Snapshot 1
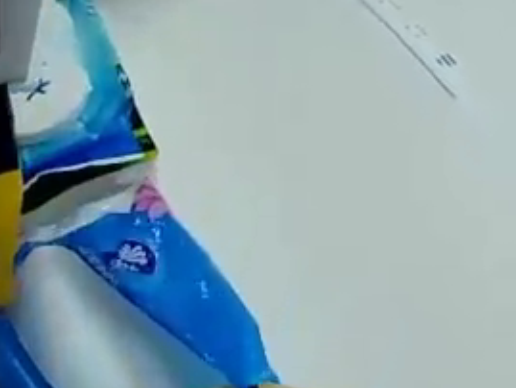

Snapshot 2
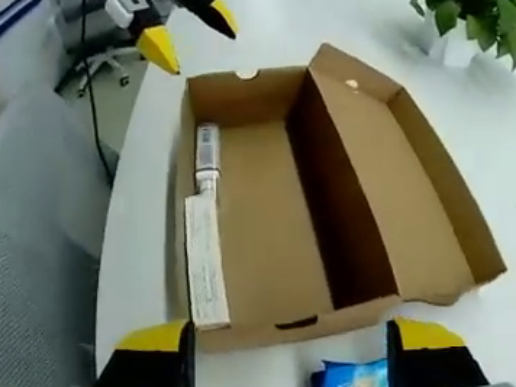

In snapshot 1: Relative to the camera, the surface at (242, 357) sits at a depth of 122 millimetres.
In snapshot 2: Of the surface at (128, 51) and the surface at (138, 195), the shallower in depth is the surface at (138, 195).
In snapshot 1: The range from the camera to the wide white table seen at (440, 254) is 223 millimetres.
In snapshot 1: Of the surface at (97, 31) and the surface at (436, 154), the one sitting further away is the surface at (436, 154).
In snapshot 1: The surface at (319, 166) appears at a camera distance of 236 millimetres.
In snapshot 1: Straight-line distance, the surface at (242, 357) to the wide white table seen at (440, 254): 154 millimetres.
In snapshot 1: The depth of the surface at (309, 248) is 207 millimetres.
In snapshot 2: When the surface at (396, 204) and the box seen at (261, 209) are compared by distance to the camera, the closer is the surface at (396, 204).
